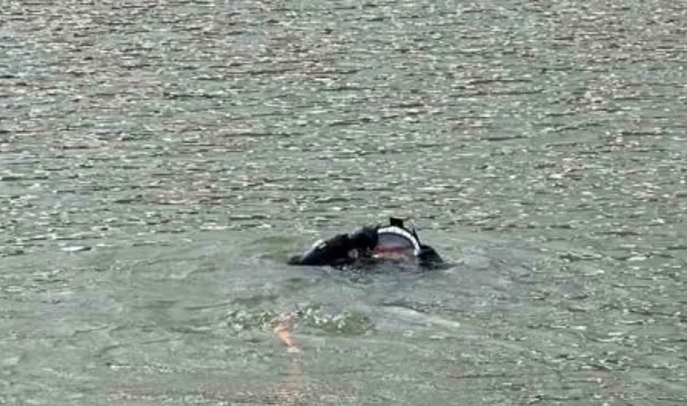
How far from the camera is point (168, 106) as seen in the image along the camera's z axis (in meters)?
33.3

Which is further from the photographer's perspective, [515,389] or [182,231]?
[182,231]

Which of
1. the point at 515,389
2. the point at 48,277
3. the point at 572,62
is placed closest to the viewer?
the point at 515,389

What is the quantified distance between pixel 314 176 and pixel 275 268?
4.67 metres

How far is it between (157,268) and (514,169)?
20.7 ft

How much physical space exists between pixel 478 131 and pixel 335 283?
27.5 feet

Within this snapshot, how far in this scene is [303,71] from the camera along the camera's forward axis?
3557 cm

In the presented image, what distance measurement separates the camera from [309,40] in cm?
3800

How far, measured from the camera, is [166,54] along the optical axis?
3716 centimetres

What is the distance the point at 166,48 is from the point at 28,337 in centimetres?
1591

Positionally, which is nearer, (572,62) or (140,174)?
(140,174)

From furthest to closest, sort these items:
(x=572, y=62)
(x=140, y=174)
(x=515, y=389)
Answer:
(x=572, y=62)
(x=140, y=174)
(x=515, y=389)

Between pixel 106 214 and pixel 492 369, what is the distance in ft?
25.1

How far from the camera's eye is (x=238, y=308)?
22982 millimetres

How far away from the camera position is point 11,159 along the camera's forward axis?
3015 cm

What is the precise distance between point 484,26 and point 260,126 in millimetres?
8460

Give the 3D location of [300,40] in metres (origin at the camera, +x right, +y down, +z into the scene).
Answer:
(-0.76, -2.86, 38.00)

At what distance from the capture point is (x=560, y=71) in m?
35.3

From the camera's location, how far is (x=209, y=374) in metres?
21.1

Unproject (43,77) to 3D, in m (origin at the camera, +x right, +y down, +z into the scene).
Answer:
(-4.93, -2.06, 35.41)

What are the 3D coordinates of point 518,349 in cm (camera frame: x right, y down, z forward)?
(177, 148, 2161)

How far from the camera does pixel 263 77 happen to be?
35196mm

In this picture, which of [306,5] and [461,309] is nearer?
[461,309]
